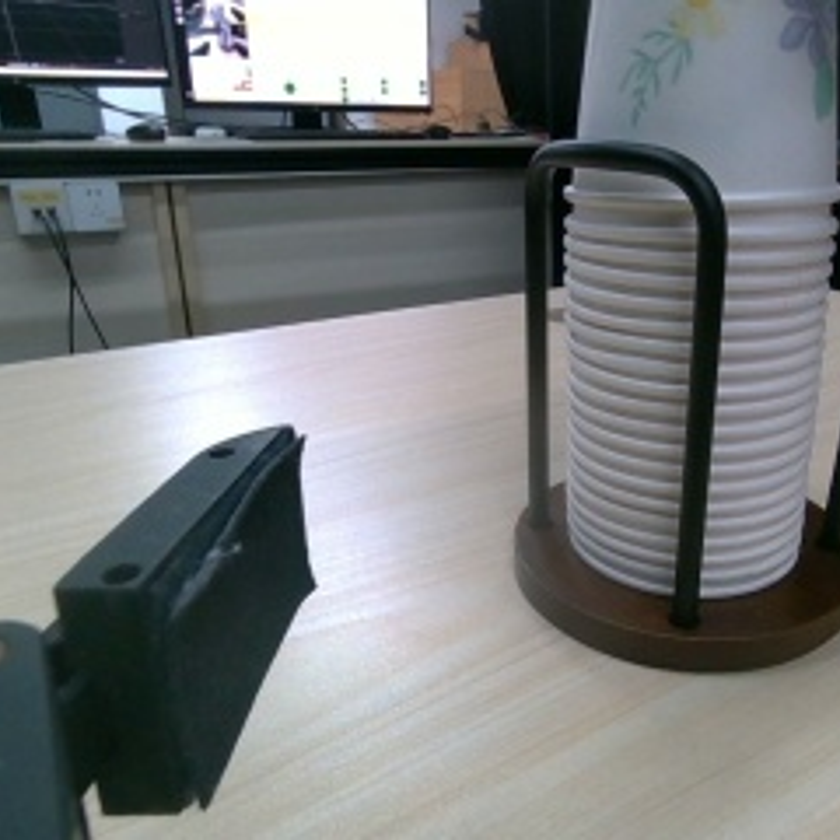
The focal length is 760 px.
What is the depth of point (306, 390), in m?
0.40
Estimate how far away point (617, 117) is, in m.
0.18
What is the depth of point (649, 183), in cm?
17.9
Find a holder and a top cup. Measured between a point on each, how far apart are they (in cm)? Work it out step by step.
Holder: at (757, 628), depth ≈ 19.9 cm
Top cup: at (708, 78), depth ≈ 16.9 cm
Difference in the image plane ≈ 13.2 cm
Depth difference = 19.9 − 16.9 = 3.0 cm
Straight-line distance = √(difference in the image plane² + depth difference²) = √(13.2² + 3.0²) = 13.5 cm
